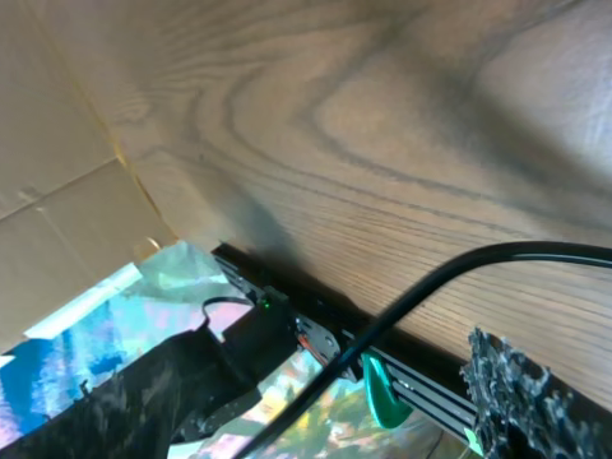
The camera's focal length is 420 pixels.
[request] What's the length of the vector from pixel column 487, row 61 to pixel column 525, row 309 in centimetres? Return JSON.
[reply] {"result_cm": 11.2}
[request] Camera-wise, pixel column 525, row 309 or pixel column 487, row 61, which is closer? Return JSON.
[reply] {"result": "pixel column 487, row 61"}
[request] Checking: how far is pixel column 93, row 251 from pixel column 517, row 344 in centimetres? Return JSON.
[reply] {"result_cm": 83.3}
[request] From where the camera is, is pixel column 226, row 138 the more distant one compared to pixel column 93, row 251? Return JSON.
[reply] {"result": false}
